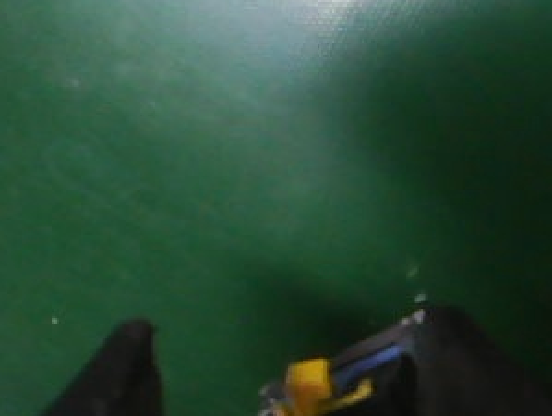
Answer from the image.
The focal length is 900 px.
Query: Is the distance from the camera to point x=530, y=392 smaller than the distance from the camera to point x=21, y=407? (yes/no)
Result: yes
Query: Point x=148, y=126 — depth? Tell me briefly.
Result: Maybe 15.6 centimetres.
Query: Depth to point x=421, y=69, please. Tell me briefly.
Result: 14.8 centimetres from the camera.
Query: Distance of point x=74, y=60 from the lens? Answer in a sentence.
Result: The camera is 15.5 centimetres from point x=74, y=60.
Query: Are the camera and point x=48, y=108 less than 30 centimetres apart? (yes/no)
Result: yes
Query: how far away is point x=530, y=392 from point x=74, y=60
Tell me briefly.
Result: Looks like 9.7 centimetres.
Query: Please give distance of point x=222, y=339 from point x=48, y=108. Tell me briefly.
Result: About 5.1 centimetres, straight-line.
